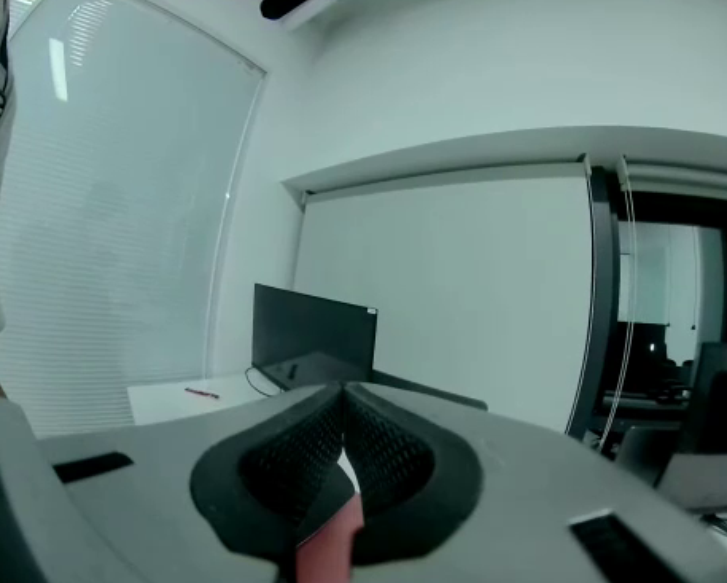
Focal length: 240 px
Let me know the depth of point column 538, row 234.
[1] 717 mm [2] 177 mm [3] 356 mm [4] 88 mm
1
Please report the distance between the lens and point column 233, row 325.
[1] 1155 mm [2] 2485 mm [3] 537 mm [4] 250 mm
1
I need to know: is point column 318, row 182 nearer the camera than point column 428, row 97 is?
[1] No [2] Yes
1
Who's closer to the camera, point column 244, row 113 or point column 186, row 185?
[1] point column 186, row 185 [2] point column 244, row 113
1
